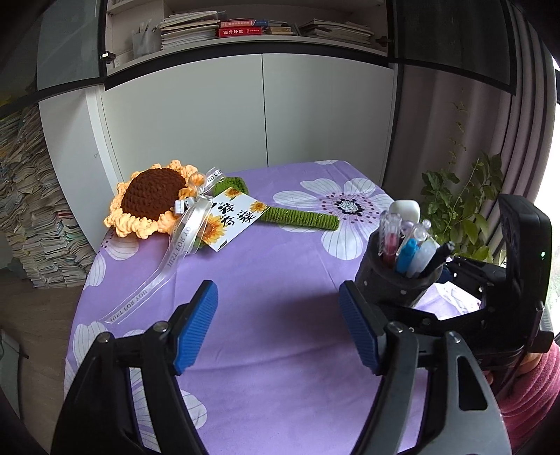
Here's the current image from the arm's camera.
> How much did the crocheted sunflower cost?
I can't tell its price from the photo.
> camera to the holder near (391, 284) distance pls
(Unit: centimeters)
Roughly 13.4 cm from the viewpoint.
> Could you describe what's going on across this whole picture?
A table covered with a purple floral cloth holds a crocheted sunflower with a ribbon and a card attached, and a dark cup full of pens. Black gripper fingers with blue pads reach in from the bottom, and another black device is by the cup, with a pink sleeve near it. Behind the table are white cabinet doors, a shelf of books and papers, a leafy plant and curtains.
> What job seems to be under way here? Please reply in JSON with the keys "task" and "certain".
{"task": "possibly handling or moving items on the table, such as the cup of pens or the crocheted flower", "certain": false}
